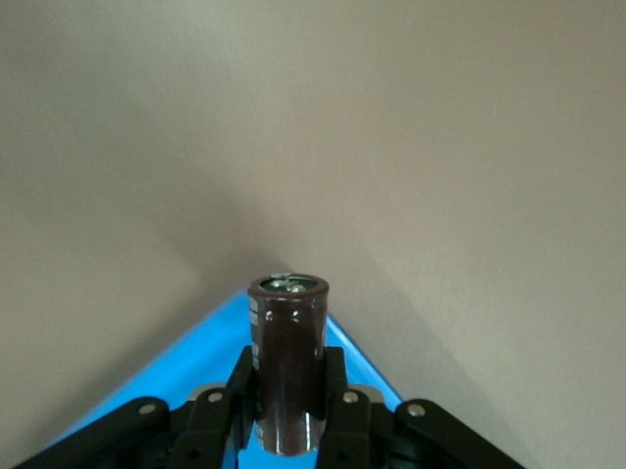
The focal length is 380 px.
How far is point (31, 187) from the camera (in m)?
0.228
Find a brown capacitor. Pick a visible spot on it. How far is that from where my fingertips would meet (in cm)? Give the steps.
Where the fingertips would meet: pixel (292, 381), depth ~ 16.4 cm
Brown capacitor: pixel (288, 302), depth ~ 12.4 cm
Forward = object depth - fingertip depth = 12.4 - 16.4 = -4.0 cm
Right of the fingertips ~ 0.1 cm
Down from the fingertips ~ -4.1 cm
Straight-line distance = sqrt(forward**2 + right**2 + down**2) = sqrt((-4.0)**2 + 0.1**2 + (-4.1)**2) = 5.7 cm
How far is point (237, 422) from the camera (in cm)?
11.8
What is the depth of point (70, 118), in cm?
22.4
